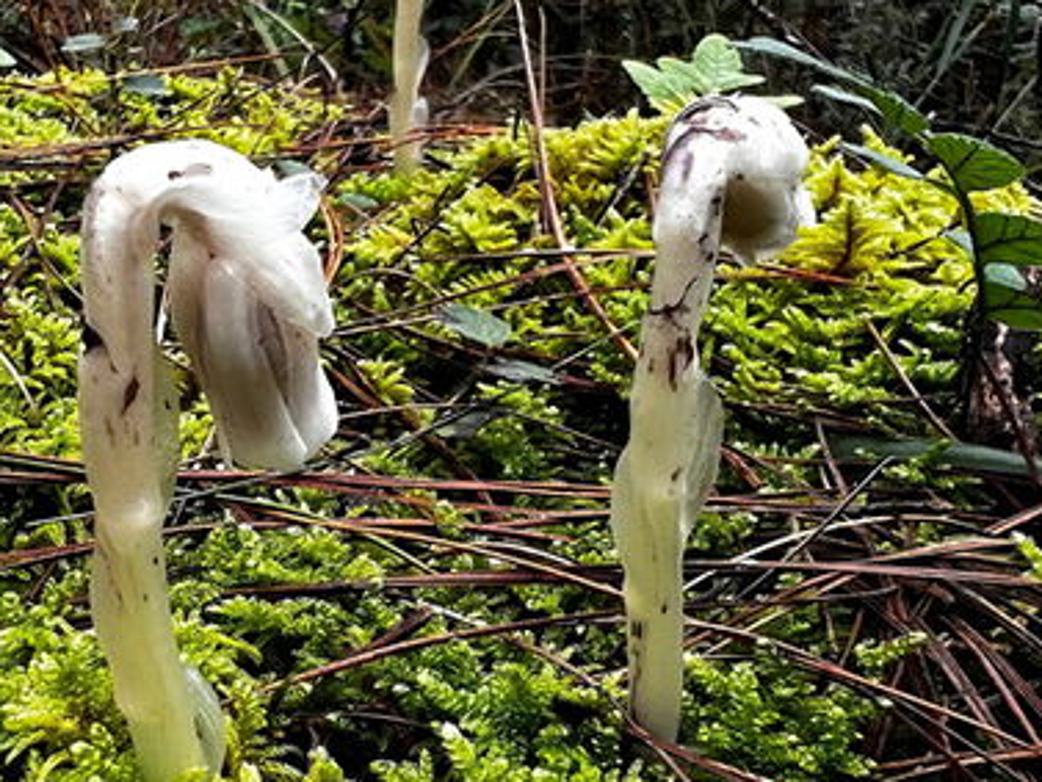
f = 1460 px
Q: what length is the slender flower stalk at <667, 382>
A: 9.0 centimeters.
